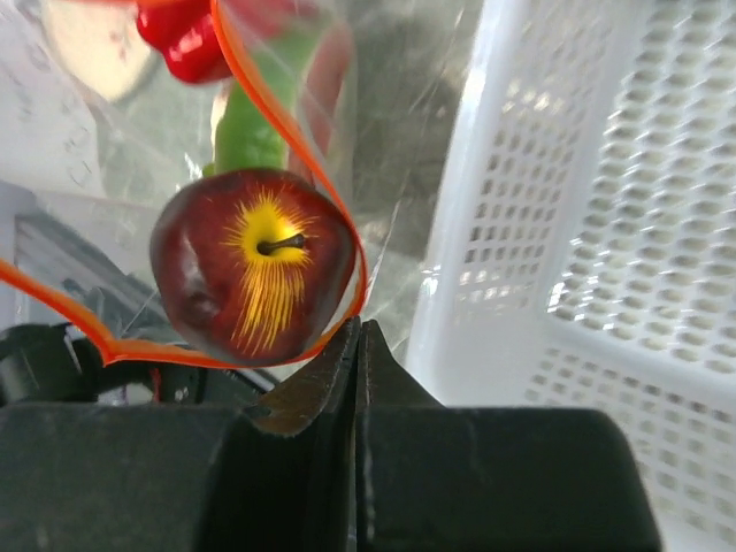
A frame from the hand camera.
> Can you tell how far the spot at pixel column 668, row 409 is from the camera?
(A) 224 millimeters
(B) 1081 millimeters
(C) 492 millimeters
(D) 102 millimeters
(A)
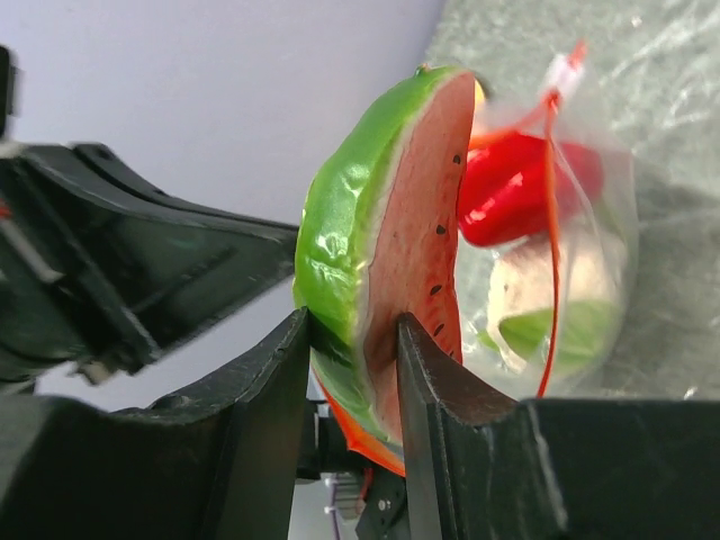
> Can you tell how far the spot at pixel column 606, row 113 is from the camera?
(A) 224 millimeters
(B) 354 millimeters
(B)
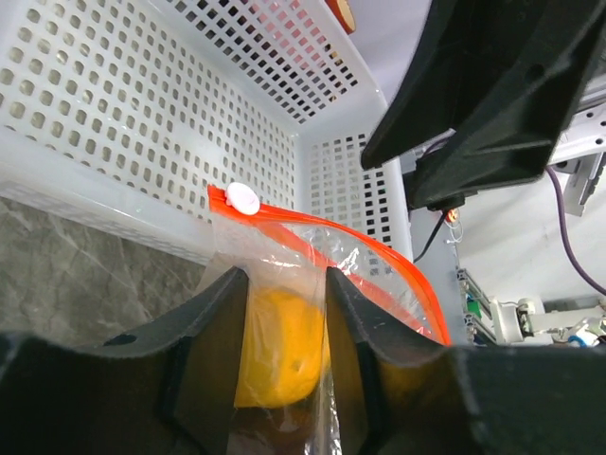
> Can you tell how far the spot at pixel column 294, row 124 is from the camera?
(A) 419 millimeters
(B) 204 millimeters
(A)
